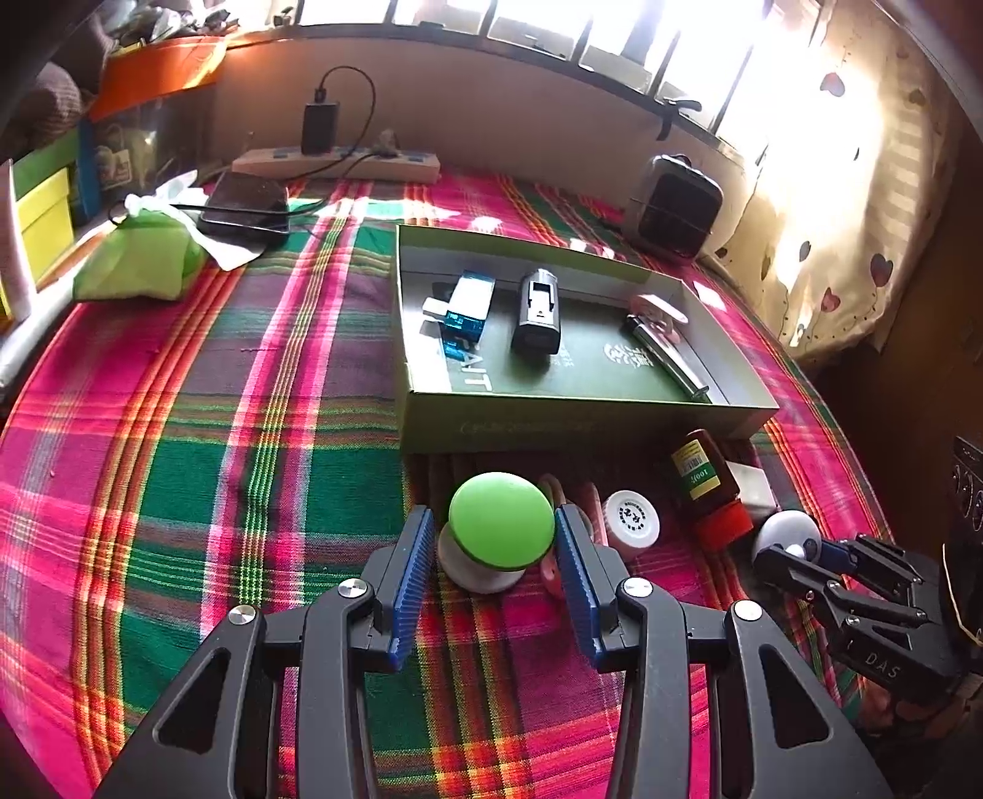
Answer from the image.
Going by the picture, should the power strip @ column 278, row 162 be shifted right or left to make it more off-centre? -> left
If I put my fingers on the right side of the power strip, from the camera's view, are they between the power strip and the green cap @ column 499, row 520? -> yes
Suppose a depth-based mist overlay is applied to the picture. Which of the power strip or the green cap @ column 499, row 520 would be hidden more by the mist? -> the power strip
